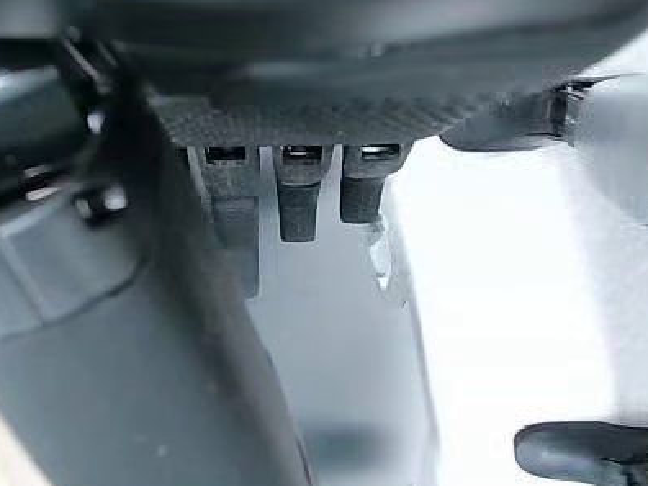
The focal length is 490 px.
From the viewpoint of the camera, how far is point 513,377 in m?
0.613

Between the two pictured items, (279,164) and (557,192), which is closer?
(279,164)

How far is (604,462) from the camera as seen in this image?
0.572m

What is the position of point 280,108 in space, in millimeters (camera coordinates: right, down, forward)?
(-7, -19, 73)

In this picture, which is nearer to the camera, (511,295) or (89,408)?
(89,408)

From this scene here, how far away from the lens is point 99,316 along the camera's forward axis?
6.0cm

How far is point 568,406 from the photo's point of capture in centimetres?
60.5

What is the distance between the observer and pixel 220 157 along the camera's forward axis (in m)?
0.129

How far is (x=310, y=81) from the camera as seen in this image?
64 millimetres

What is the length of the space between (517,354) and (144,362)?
60.8 cm

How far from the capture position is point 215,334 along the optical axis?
2.89 inches

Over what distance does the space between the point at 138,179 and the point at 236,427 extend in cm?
4.3

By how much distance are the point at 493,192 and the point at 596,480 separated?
339mm

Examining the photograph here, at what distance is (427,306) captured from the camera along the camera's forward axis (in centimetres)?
61.7

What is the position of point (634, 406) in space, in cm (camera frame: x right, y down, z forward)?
(34.1, 18.4, 59.1)

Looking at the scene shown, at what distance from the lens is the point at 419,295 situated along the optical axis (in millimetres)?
616

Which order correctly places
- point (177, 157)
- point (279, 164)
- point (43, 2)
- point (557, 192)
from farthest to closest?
point (557, 192), point (279, 164), point (177, 157), point (43, 2)

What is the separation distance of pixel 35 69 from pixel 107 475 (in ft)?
0.189

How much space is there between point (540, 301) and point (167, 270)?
0.594 m

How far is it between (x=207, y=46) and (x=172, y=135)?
0.094 feet

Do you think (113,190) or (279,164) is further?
(279,164)

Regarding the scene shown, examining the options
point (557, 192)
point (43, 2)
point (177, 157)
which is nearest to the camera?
point (43, 2)

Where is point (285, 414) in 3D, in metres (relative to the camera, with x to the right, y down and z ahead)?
(-0.007, 0.033, 0.091)
